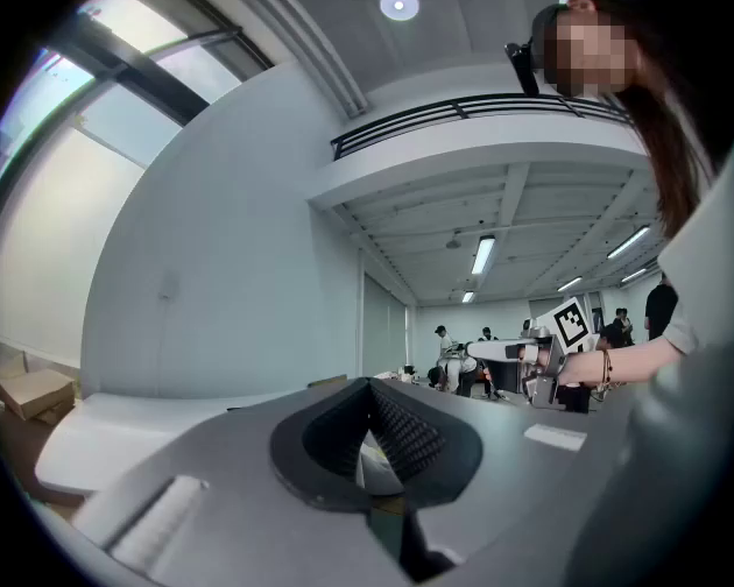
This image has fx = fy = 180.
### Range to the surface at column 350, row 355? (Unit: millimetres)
2047 millimetres

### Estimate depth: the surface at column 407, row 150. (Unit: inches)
48.4 inches

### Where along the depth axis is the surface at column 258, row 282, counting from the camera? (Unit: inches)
42.6 inches

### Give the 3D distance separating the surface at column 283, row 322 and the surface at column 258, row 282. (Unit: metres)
0.355 metres

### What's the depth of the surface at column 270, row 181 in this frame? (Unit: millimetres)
1180 millimetres

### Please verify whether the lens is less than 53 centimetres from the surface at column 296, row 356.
no

